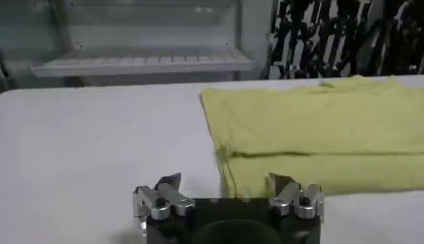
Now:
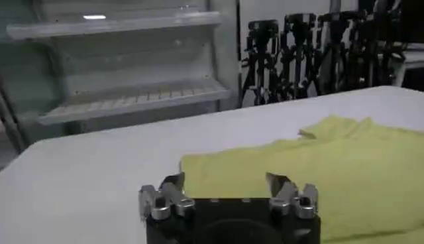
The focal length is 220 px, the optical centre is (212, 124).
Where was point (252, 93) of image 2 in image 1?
[276, 70]
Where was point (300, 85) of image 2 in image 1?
[334, 67]
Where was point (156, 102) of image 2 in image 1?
[167, 65]
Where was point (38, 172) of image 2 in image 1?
out of view
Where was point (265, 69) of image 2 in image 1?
[300, 41]
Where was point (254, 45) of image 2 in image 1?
[288, 12]
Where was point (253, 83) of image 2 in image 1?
[279, 58]
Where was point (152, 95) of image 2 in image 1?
[164, 57]
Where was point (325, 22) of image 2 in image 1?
out of view
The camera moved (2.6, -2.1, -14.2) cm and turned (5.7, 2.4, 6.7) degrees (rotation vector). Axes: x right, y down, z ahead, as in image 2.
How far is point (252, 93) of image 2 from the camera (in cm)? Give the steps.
Same point in image 1: (276, 70)
Lens distortion: small
Without the rotation = (276, 70) rotated by (-5.7, -2.4, -6.7) degrees = (260, 87)
Parallax in x = 260 - 252 = 8 px, too small to triangulate
Estimated depth ≈ 145.7 cm
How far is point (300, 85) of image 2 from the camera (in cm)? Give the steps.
Same point in image 1: (334, 67)
Lens distortion: small
Without the rotation = (334, 67) rotated by (-5.7, -2.4, -6.7) degrees = (314, 78)
Parallax in x = 314 - 300 = 14 px
Pixels from centre = 314 - 212 = 102 px
Depth = (focal length · move right - pixels from centre · move ahead) / parallax = (220 · 2.6 - 102 · (-14.2)) / 14 = (572 - (-1448.4)) / 14 = 2020.4 / 14 = 144.3 cm
